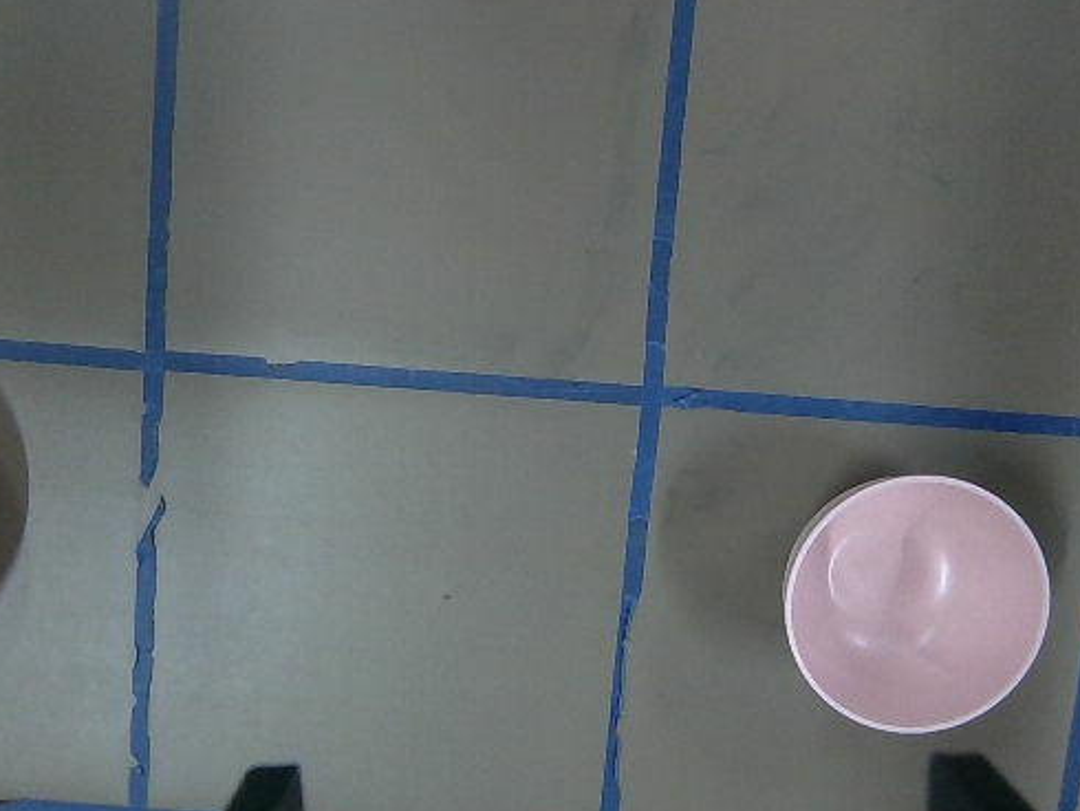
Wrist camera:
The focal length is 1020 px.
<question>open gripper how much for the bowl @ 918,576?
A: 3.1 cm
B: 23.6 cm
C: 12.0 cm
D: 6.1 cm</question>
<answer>C</answer>
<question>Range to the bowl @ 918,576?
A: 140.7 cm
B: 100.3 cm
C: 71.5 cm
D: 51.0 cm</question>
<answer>D</answer>
